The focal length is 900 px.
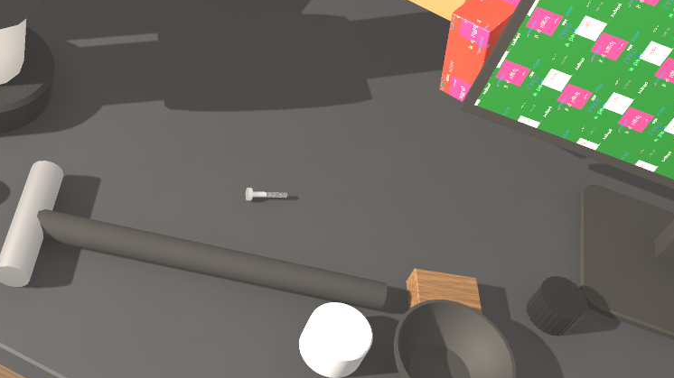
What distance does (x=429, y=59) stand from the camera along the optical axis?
1035 mm

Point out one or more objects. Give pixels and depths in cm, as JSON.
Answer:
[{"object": "cap", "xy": [556, 306], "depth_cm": 80.7}, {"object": "cylinder", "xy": [335, 339], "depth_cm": 71.0}, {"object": "bolt", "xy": [252, 194], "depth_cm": 80.9}, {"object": "bowl", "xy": [454, 358], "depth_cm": 76.8}]

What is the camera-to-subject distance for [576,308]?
0.81 meters

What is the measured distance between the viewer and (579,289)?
830mm

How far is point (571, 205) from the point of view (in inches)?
37.29

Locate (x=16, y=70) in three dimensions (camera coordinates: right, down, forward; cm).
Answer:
(-27.9, -10.3, 77.8)

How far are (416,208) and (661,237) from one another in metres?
0.26

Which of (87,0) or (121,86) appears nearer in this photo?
(121,86)

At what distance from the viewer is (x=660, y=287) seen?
0.89 meters

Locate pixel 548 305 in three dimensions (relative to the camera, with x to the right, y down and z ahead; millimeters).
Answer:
(190, 105, 805)

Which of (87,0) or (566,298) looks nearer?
(566,298)

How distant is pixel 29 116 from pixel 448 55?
382mm

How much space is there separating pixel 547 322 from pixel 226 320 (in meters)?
0.29

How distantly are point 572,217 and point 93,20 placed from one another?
0.53 metres

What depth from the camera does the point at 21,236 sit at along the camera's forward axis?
2.261 ft

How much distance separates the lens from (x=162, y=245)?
0.73 m

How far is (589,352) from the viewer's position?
82.4 cm
